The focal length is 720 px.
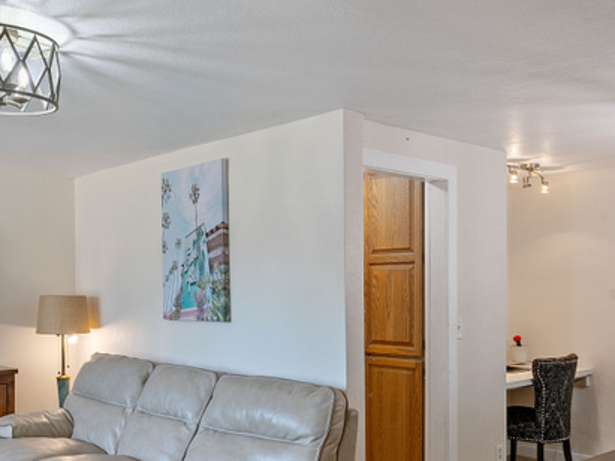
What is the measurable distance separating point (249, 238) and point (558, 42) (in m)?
1.87

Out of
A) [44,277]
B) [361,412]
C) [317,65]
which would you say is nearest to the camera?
[317,65]

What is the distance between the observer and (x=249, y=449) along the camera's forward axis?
3354 millimetres

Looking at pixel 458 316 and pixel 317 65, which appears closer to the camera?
pixel 317 65

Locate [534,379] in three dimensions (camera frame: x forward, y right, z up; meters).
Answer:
(4.81, 1.48, -0.99)

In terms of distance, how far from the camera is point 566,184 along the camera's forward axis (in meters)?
5.85

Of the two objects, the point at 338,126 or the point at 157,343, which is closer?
the point at 338,126

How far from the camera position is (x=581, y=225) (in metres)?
5.73

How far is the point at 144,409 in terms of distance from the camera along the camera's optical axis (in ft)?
13.2

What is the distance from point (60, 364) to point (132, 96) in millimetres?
2935

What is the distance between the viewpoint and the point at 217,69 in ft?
9.49

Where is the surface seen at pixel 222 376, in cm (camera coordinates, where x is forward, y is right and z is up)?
(378, -46, -79)

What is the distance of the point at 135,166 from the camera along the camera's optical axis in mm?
4879

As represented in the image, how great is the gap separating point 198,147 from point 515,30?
7.28 ft

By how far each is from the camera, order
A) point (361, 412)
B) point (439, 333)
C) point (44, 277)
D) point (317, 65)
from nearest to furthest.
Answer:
point (317, 65), point (361, 412), point (439, 333), point (44, 277)

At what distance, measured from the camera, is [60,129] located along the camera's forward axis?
384 cm

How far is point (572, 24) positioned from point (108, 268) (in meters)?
3.59

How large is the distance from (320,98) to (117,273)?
92.8 inches

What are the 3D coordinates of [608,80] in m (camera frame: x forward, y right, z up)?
(3.22, 1.24, 0.61)

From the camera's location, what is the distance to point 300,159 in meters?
3.72

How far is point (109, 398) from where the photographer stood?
4.28 metres

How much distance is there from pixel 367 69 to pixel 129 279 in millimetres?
2602

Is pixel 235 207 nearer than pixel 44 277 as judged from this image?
Yes
